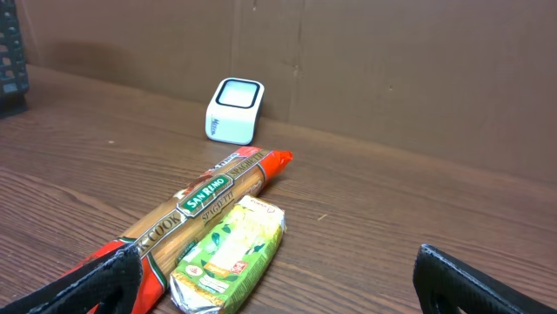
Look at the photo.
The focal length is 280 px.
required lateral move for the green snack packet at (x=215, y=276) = left
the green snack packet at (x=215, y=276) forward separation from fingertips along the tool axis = 0.11 m
